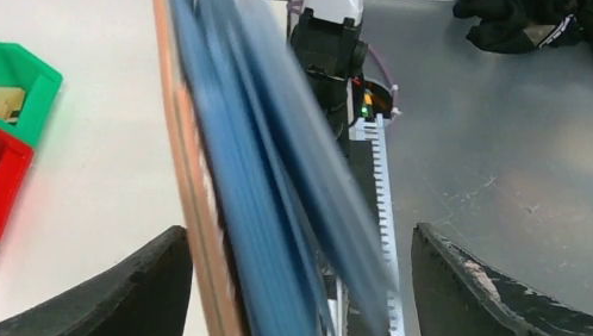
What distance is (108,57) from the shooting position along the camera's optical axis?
28.63 inches

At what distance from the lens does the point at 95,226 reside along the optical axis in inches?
22.35

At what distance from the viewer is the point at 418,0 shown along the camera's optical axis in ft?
2.818

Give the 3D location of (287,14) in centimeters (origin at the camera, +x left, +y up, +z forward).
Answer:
(1.4, 24.0, 80.7)

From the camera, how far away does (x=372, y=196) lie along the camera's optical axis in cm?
61.5

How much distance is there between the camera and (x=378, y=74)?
74.5 cm

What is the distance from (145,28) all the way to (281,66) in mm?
751

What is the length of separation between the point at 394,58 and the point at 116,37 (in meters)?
0.410

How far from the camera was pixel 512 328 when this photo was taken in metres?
0.076

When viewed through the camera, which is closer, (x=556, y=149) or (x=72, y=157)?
(x=72, y=157)

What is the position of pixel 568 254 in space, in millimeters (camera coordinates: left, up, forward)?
(-314, -100, 584)

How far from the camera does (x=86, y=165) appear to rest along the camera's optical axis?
61.6 cm

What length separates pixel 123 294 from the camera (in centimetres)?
9.5

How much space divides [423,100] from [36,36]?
561 mm

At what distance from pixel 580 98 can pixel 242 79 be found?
79.3 cm

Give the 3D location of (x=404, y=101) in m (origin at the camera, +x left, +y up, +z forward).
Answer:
(-0.150, 0.092, 0.714)

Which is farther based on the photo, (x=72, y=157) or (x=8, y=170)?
(x=72, y=157)

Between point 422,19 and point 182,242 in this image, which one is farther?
point 422,19

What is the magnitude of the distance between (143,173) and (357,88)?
308 mm

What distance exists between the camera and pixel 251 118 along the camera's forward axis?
79mm

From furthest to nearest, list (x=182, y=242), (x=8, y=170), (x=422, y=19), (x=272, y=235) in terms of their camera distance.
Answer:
(x=422, y=19) → (x=8, y=170) → (x=182, y=242) → (x=272, y=235)

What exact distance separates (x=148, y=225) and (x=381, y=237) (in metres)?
0.261

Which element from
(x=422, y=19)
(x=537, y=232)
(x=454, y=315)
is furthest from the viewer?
(x=422, y=19)
